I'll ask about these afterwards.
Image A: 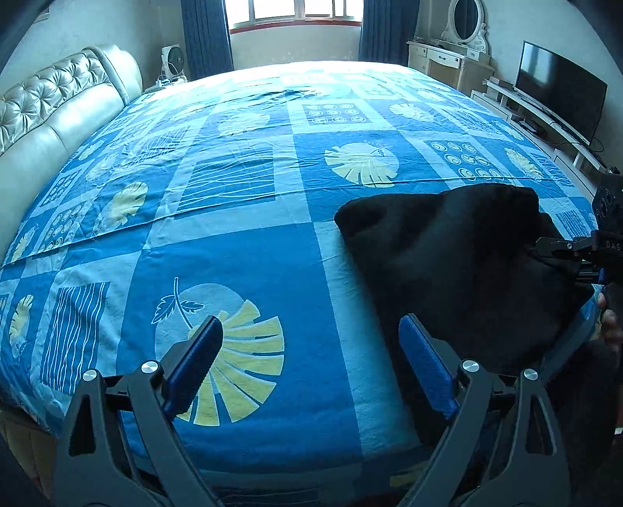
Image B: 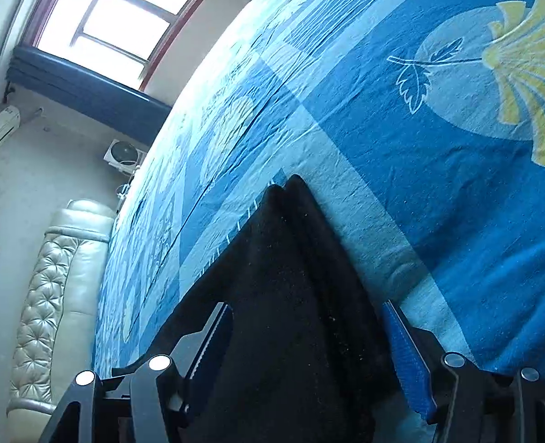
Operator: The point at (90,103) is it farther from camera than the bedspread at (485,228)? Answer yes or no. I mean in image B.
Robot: yes
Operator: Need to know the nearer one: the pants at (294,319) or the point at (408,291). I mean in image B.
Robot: Depth-wise, of the pants at (294,319) and the point at (408,291), the nearer is the point at (408,291).
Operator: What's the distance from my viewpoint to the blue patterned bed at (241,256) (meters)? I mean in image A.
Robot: The range from the camera to the blue patterned bed at (241,256) is 0.243 meters.
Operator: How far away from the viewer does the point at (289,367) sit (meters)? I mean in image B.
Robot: The point at (289,367) has a depth from the camera of 0.126 meters.
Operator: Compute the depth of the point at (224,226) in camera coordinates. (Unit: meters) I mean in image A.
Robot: The z-distance from the camera to the point at (224,226) is 0.272 meters.
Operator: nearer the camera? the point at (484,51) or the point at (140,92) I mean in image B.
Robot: Weighing the point at (484,51) against the point at (140,92) for camera distance, the nearer is the point at (484,51).
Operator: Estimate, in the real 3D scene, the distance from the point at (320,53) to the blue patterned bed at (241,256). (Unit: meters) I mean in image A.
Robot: The 3D distance between the point at (320,53) and the blue patterned bed at (241,256) comes to 3.125 meters.
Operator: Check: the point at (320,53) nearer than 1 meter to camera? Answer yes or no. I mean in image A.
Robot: no
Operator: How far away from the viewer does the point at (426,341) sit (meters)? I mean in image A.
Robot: The depth of the point at (426,341) is 0.090 meters.
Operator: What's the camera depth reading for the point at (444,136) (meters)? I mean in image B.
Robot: The point at (444,136) has a depth from the camera of 0.104 meters.
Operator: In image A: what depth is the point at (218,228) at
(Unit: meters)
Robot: The camera sees the point at (218,228) at a depth of 0.272 meters.
